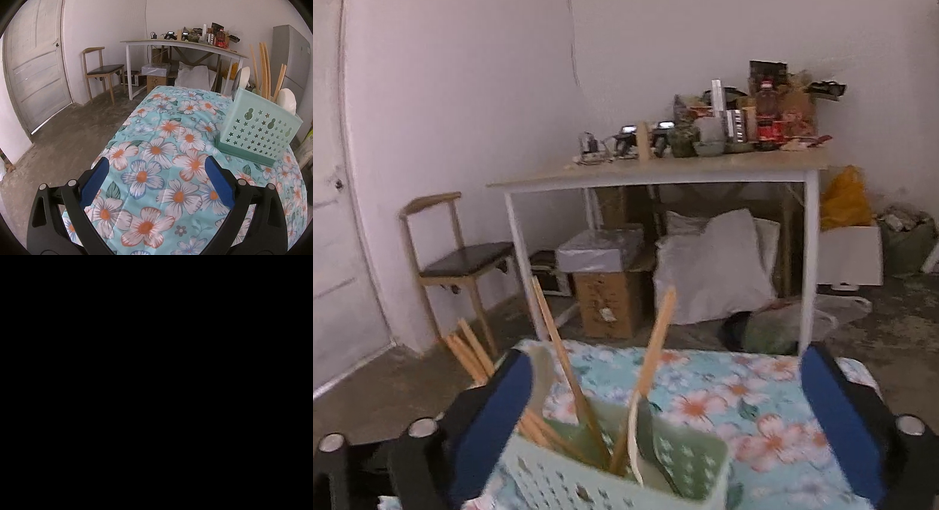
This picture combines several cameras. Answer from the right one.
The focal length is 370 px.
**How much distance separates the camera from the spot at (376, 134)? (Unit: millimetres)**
1390 mm

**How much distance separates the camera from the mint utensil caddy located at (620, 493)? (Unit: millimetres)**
198 mm

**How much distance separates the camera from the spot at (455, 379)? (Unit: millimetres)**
1360 mm

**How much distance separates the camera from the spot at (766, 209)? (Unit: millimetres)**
1696 mm

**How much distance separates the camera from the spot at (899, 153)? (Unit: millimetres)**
1590 mm

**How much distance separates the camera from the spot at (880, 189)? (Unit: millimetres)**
1696 mm

